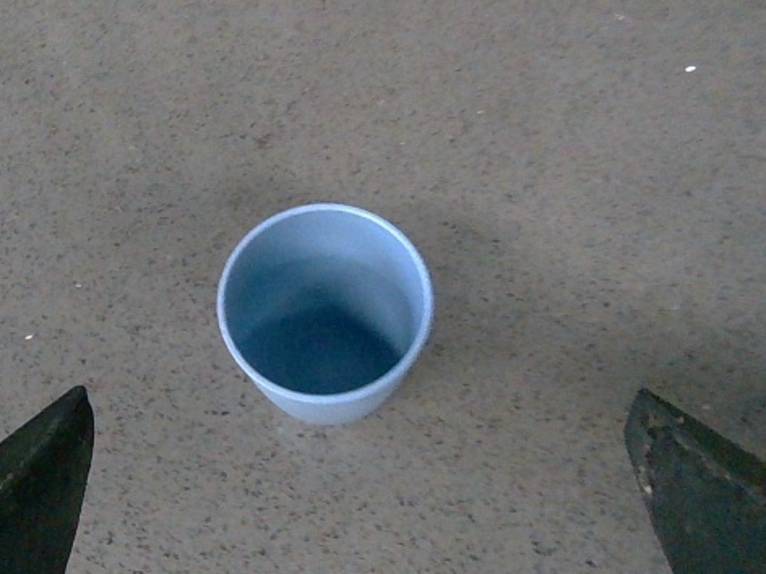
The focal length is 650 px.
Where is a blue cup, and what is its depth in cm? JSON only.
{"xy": [323, 291], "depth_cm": 30.4}
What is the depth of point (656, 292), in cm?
33.5
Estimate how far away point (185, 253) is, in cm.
36.5
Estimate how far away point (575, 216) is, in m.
0.36
